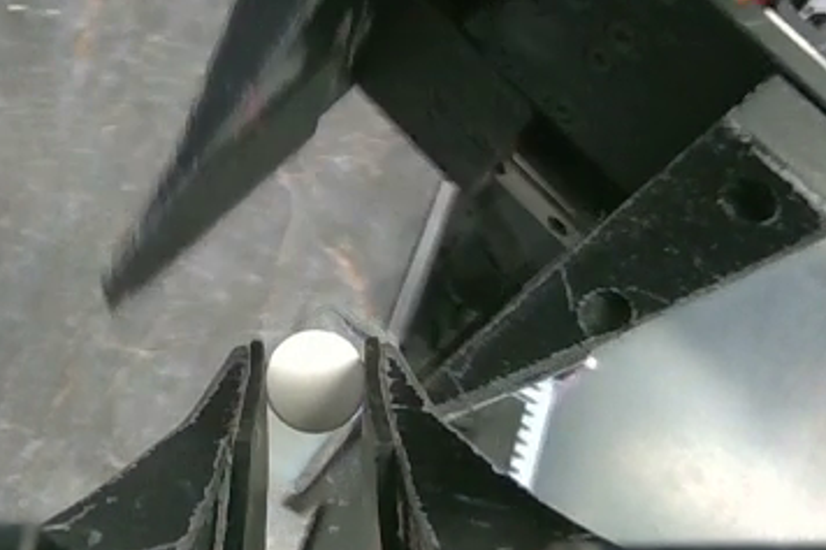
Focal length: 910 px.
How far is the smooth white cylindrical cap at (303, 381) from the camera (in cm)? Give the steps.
Real span ≈ 1.3 cm
Opposite edges: (267, 381), (363, 381)
Apparent span = 363 − 267 = 96 px
Distance from the camera = focal length × real span ÷ apparent span = 910 × 1.3 ÷ 96 = 12.3 cm
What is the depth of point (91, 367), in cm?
53.6
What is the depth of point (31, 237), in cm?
55.5
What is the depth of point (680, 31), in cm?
13.6
